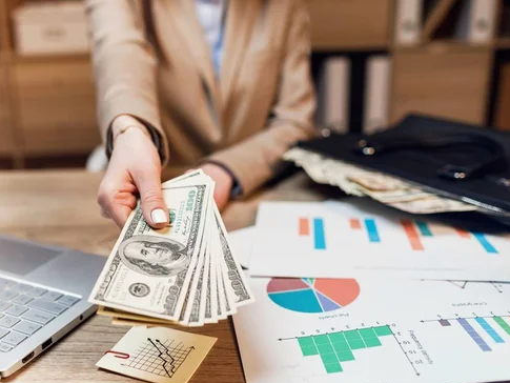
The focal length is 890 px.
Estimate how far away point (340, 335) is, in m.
0.772
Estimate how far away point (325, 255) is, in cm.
92.0
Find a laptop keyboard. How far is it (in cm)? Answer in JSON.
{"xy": [8, 307], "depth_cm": 82.8}
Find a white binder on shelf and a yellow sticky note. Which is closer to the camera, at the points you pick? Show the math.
White binder on shelf: pixel (376, 94), depth: about 244.3 cm
Yellow sticky note: pixel (158, 356), depth: about 76.7 cm
Compare the depths: 76.7 < 244.3
Closer: yellow sticky note
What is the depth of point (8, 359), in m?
0.751
